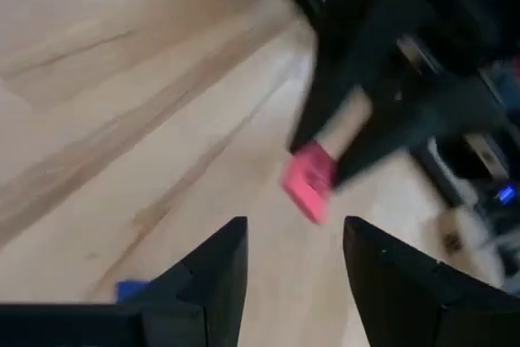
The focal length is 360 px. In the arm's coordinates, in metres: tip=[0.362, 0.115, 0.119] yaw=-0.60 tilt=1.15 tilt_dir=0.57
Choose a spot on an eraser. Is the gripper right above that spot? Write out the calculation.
Eraser: at (311, 166)
Spot straight below the gripper: (117, 315)
Gap right in the picture: about 0.014 m
Gap up in the picture: about 0.033 m
Picture right, in the arm's axes = (cos(yaw), sin(yaw)) = (cos(-0.60), sin(-0.60)) = (0.825, -0.565)
Picture up, in the arm's axes = (-sin(yaw), cos(yaw)) = (0.565, 0.825)
Move = gap right * picture right + gap up * picture up = 0.014 * (0.825, -0.565) + 0.033 * (0.565, 0.825) = (0.030, 0.019) m
New position = tip + move = (0.362, 0.115) + (0.030, 0.019) = (0.392, 0.134) m
Length of the move = sqrt(0.030^2 + 0.019^2) = 0.036 m
Lined up (within 0.02 m)? 0.036 >= 0.02, so no
